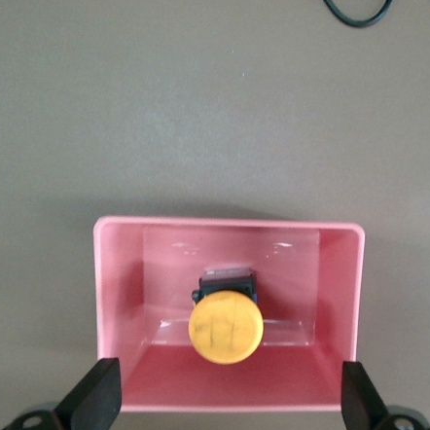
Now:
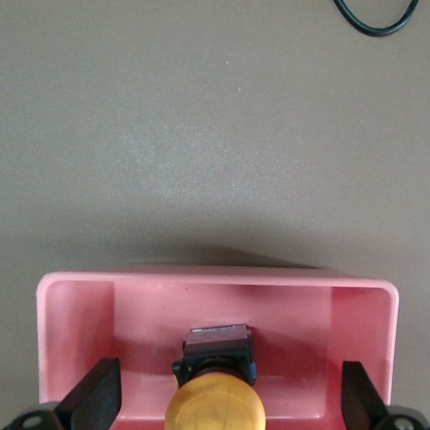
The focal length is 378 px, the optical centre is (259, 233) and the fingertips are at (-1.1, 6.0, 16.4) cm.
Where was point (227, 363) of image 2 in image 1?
[235, 289]
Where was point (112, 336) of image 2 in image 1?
[143, 276]
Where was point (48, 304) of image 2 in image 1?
[102, 241]
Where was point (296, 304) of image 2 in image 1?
[290, 250]
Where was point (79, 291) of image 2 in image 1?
[121, 234]
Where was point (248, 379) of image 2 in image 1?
[250, 298]
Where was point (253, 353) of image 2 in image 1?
[255, 288]
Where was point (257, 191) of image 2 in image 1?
[258, 159]
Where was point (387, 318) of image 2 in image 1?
[357, 253]
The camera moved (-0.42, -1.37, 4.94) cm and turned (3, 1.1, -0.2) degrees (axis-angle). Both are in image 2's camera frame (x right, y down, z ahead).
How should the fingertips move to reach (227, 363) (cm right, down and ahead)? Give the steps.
Match in image 1: (235, 289)
Lens distortion: small
Corrected for the turn = (235, 289) rotated by (-3, -1.1, 0.2) degrees = (227, 309)
Parallax in y = 309 - 363 = -54 px
Pixels from centre = 309 - 233 = 76 px
Depth = (focal length · move down - pixels from centre · move ahead) / parallax = (378 · (-1.37) - 76 · 4.94) / (-54) = (-517.86 - 375.44) / (-54) = -893.3 / (-54) = 16.5 cm
Right of the camera = (x - centre x) · depth / focal length = (227 - 259) · 16.5 / 378 = -1.4 cm
Down from the camera = (y - centre y) · depth / focal length = (363 - 233) · 16.5 / 378 = 5.7 cm
From the fingertips = (right, down, depth) - fingertips = (-1.4, 5.7, 16.5) - (-1.1, 6.0, 16.4) = (-0.3, -0.3, 0.1) cm
Between the fingers? yes
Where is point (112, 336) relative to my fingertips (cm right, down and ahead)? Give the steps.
Match in image 1: (143, 276)
Lens distortion: small
Corrected for the turn = (143, 276) rotated by (-3, -1.1, 0.2) degrees = (134, 296)
Parallax in y = 296 - 336 = -40 px
Pixels from centre = 296 - 233 = 63 px
Depth = (focal length · move down - pixels from centre · move ahead) / parallax = (378 · (-1.37) - 63 · 4.94) / (-40) = (-517.86 - 311.22) / (-40) = -829.08 / (-40) = 20.7 cm
Right of the camera = (x - centre x) · depth / focal length = (112 - 259) · 20.7 / 378 = -8.1 cm
Down from the camera = (y - centre y) · depth / focal length = (336 - 233) · 20.7 / 378 = 5.6 cm
From the fingertips = (right, down, depth) - fingertips = (-8.1, 5.6, 20.7) - (-1.1, 6.0, 16.4) = (-7.0, -0.4, 4.3) cm
Between the fingers? no
